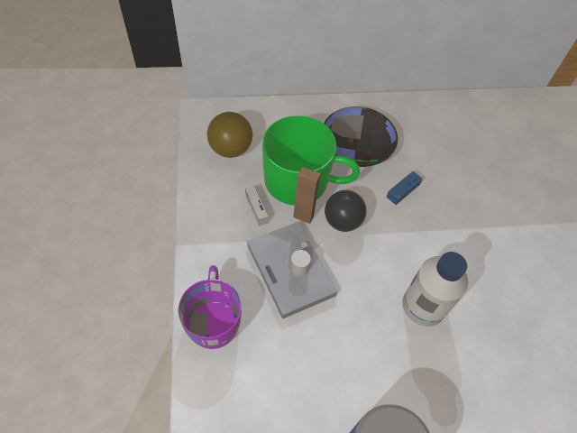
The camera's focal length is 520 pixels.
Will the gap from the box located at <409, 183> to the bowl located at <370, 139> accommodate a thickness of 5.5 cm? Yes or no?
no
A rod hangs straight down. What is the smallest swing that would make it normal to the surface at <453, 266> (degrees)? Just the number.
0
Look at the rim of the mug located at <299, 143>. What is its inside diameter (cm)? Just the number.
9.6
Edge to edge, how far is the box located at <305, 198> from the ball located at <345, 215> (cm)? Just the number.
1.3
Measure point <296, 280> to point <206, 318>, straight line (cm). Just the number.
12.2
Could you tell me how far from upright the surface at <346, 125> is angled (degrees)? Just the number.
59
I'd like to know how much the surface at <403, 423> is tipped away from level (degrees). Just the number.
0
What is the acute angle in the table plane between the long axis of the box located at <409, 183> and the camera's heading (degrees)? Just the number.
43
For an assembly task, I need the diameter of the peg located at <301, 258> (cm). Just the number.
2.4
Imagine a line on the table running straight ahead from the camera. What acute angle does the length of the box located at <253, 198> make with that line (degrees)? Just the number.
27
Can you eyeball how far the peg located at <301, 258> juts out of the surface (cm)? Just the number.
2.7
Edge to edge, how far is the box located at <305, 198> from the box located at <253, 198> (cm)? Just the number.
3.6
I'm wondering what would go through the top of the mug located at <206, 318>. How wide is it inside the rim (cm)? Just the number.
6.9
